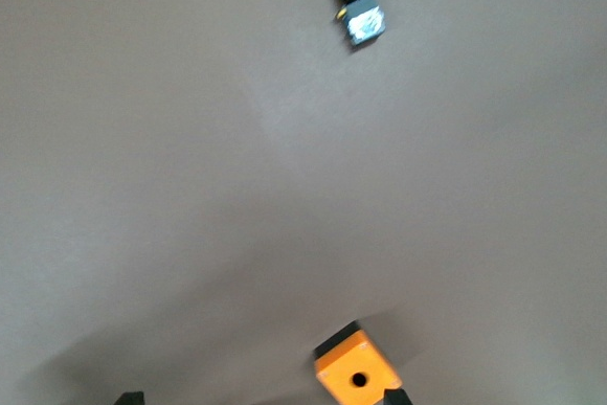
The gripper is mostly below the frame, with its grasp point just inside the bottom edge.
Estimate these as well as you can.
### which way to nudge the arm for the orange box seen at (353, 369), left or right
Right, no doubt.

### How much further along its pointing direction must the tool tip go to reach the level of the orange box?
31.2 cm forward.

